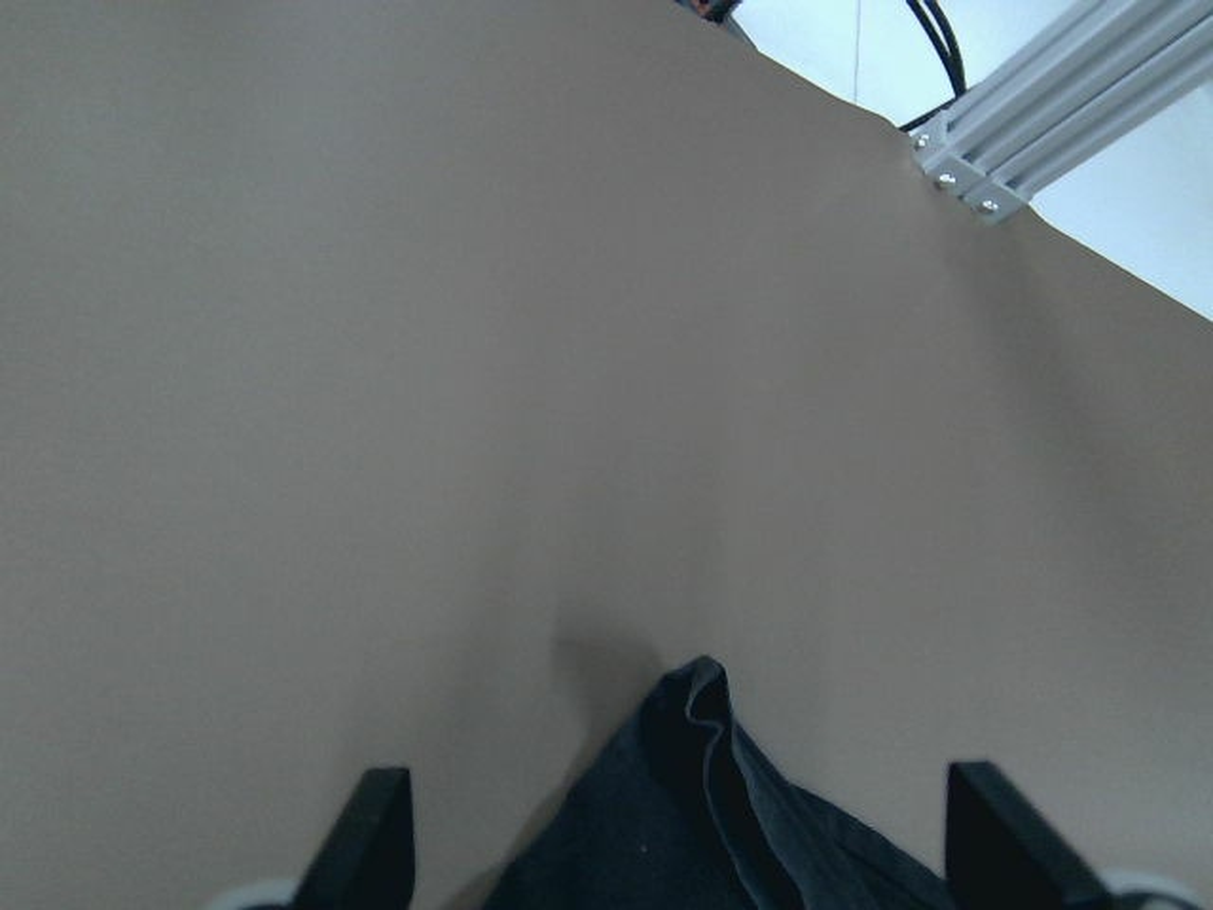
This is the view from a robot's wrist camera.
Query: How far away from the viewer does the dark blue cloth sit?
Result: 286 mm.
